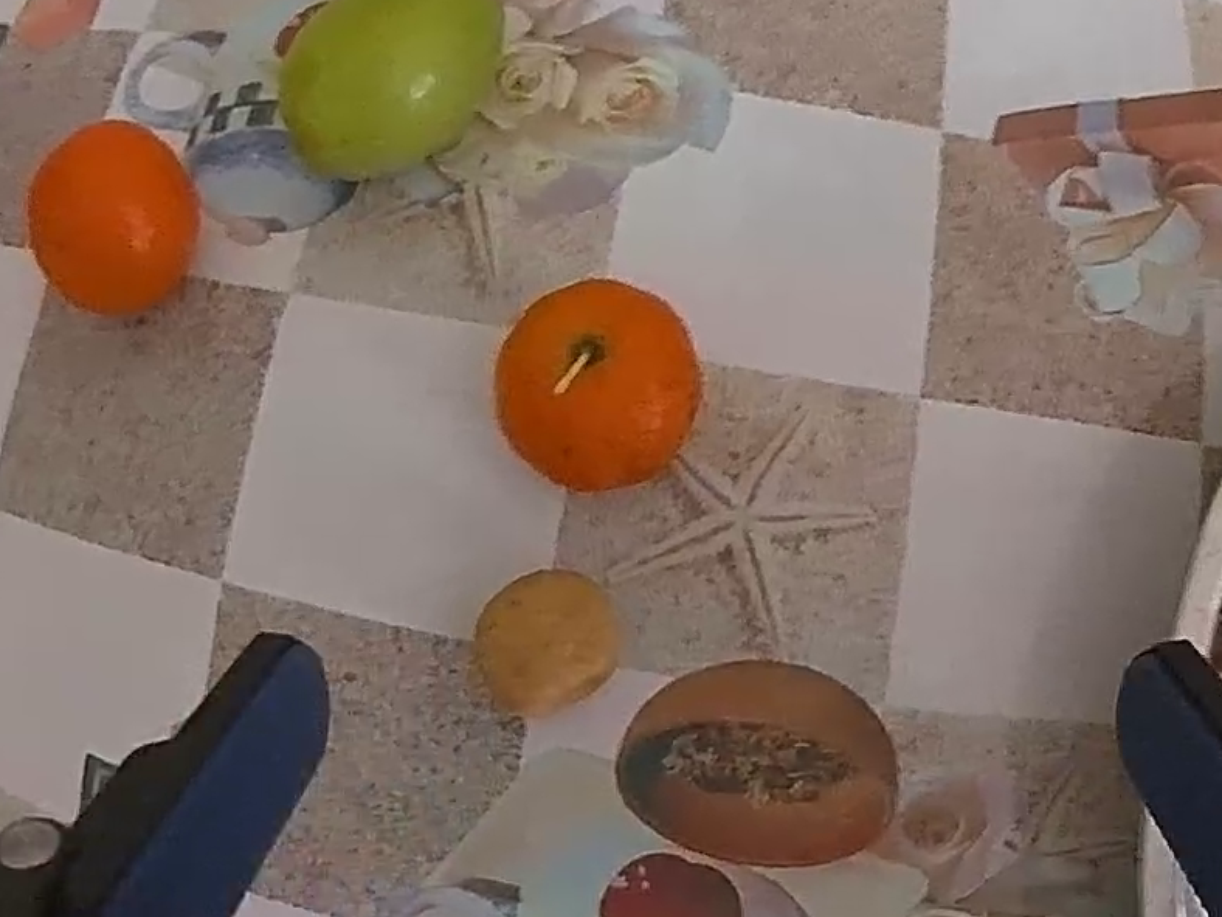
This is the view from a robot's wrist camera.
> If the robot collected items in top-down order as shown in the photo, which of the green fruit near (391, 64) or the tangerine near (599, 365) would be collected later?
the tangerine
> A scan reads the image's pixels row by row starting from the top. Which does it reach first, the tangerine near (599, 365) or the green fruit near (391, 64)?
the green fruit
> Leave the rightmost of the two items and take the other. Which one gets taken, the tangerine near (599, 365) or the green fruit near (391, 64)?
the green fruit
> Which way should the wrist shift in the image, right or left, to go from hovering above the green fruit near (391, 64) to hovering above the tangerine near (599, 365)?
right
